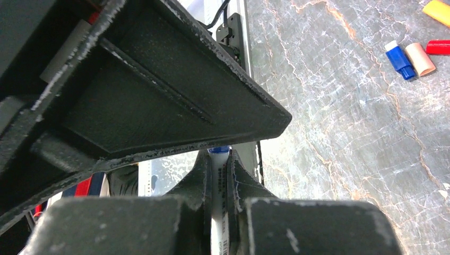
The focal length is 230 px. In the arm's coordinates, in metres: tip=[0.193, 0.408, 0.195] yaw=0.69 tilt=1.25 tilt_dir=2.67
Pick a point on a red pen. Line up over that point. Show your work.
Red pen: at (438, 46)
Going straight down, the gripper lands at: (344, 160)
Error right in the picture ≈ 0.094 m
Error up in the picture ≈ 0.097 m
Picture right, in the arm's axes = (cos(yaw), sin(yaw)) = (cos(0.69), sin(0.69)) = (0.771, 0.637)
Picture up, in the arm's axes = (-sin(yaw), cos(yaw)) = (-0.637, 0.771)
Move = error right × picture right + error up × picture up = 0.094 × (0.771, 0.637) + 0.097 × (-0.637, 0.771) = (0.011, 0.135) m
Target = tip + move = (0.193, 0.408) + (0.011, 0.135) = (0.204, 0.543) m
Length of the move = √(0.011² + 0.135²) = 0.135 m
Already lined up (within 0.02 m)? 0.135 ≥ 0.02, so no
